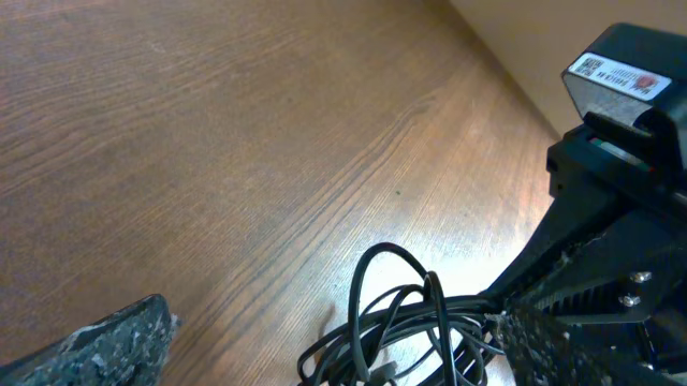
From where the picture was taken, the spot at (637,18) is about 65.9 cm away.
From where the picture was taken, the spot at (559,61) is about 75.4 cm away.
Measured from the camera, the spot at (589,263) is 14.0 cm away.
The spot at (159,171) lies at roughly 25.5 cm from the camera.
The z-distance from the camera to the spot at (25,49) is 23.7 cm.
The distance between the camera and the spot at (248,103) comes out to 32.9 cm.
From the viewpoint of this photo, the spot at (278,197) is 30.5 cm away.
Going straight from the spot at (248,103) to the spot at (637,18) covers 77.0 cm.
